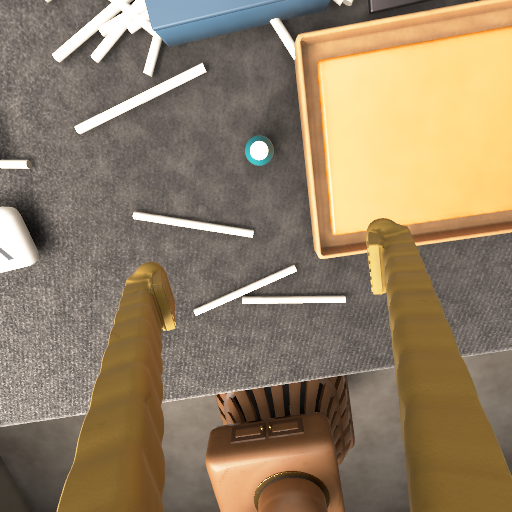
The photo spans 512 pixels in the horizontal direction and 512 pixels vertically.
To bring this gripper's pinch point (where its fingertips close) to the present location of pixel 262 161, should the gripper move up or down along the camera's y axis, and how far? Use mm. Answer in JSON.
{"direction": "up", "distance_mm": 162}

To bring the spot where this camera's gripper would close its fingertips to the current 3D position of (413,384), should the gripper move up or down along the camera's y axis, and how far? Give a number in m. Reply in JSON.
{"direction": "down", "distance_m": 0.026}

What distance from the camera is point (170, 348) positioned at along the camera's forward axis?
745 millimetres

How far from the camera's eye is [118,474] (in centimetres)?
7.5

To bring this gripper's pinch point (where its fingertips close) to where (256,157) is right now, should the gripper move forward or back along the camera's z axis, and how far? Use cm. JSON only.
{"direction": "forward", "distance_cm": 25.4}

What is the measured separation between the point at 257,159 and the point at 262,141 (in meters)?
0.03

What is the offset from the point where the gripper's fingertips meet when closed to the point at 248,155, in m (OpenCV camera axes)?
(-0.020, -0.172, 0.292)

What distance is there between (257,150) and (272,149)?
0.171ft

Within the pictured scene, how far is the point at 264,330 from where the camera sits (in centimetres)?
72.7

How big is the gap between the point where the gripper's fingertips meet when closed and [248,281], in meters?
0.46

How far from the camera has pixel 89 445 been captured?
86 millimetres

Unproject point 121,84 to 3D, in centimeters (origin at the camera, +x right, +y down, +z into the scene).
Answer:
(-24.1, -30.7, 57.8)

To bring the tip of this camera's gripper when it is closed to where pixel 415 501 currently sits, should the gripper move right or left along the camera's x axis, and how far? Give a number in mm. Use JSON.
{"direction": "right", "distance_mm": 22}

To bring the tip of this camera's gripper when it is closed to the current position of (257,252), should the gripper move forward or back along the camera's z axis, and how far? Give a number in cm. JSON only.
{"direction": "forward", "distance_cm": 43.7}

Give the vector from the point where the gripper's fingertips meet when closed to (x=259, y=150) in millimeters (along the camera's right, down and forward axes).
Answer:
(-2, -166, 251)

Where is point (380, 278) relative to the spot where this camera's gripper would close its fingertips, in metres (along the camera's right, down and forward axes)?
(0.066, 0.006, -0.043)

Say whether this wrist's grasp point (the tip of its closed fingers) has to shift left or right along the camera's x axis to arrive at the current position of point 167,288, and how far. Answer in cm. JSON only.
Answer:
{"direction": "left", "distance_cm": 6.8}

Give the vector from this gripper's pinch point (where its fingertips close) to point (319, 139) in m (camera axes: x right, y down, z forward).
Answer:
(0.109, -0.223, 0.361)

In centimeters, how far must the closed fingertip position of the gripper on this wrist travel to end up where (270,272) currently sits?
45.2
